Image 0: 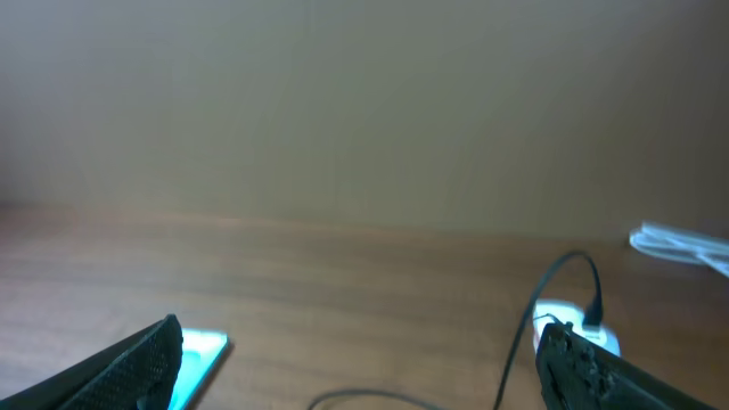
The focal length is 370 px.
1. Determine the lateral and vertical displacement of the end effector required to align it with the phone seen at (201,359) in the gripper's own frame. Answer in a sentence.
To point right at the phone seen at (201,359), I need to shift 17.4 centimeters left and 24.6 centimeters down.
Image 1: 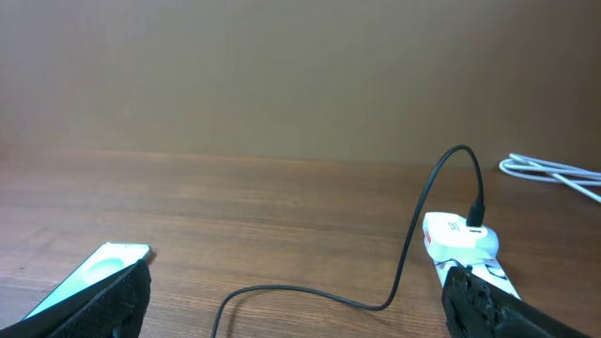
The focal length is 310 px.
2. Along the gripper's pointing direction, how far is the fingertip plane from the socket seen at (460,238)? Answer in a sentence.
The approach-axis offset between the TCP and the socket seen at (460,238) is 19.2 centimeters.
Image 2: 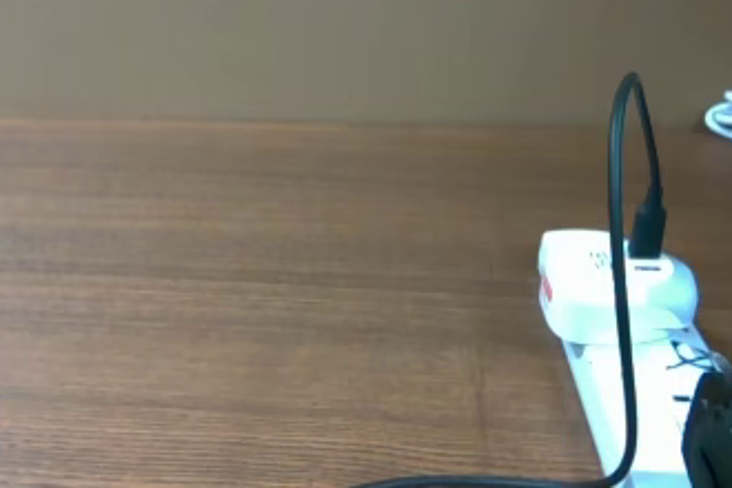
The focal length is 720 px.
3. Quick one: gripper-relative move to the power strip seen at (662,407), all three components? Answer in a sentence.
From the current fingertip position, the power strip seen at (662,407) is reached by moving 13.9 centimeters right, 16.4 centimeters down and 16.5 centimeters forward.
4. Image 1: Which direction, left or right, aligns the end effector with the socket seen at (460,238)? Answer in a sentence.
Measured against the claw, the socket seen at (460,238) lies right.
